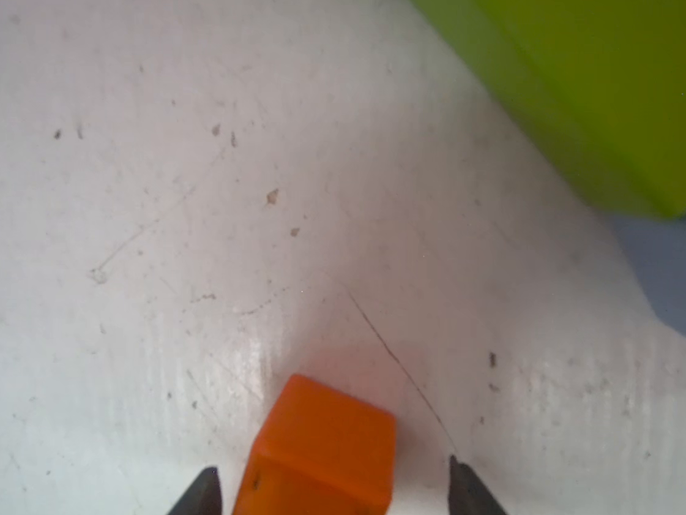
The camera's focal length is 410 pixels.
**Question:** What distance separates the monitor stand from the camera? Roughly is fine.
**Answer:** not in this picture

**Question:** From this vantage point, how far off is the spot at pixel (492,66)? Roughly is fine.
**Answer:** approximately 77 millimetres

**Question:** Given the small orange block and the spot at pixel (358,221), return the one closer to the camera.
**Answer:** the small orange block

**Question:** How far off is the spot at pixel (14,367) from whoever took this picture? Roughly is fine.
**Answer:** approximately 126 millimetres

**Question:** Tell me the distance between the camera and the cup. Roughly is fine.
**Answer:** no cup in this image

